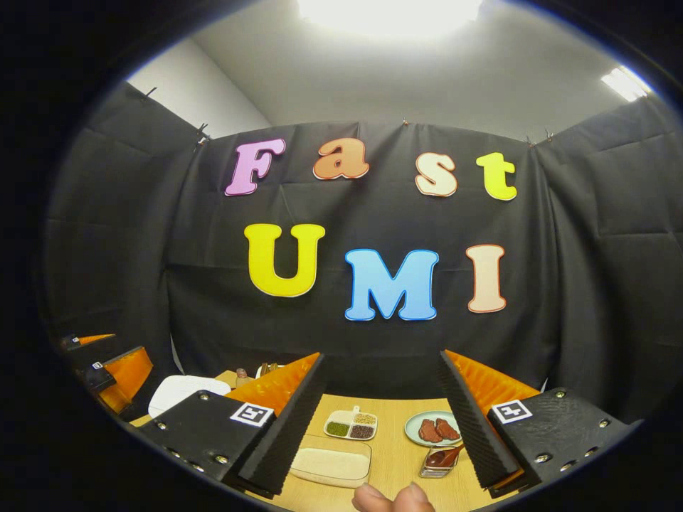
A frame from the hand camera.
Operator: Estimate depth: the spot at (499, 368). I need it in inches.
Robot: Maybe 27.6 inches.
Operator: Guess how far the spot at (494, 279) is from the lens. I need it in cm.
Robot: 78.2 centimeters or so.
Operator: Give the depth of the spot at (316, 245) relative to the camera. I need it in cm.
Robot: Roughly 88.1 centimeters from the viewpoint.
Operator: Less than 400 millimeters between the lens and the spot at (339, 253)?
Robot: No.
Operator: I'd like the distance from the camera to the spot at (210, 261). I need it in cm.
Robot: Roughly 92.4 centimeters.
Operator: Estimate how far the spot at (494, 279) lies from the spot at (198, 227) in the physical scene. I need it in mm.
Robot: Roughly 1359 millimeters.
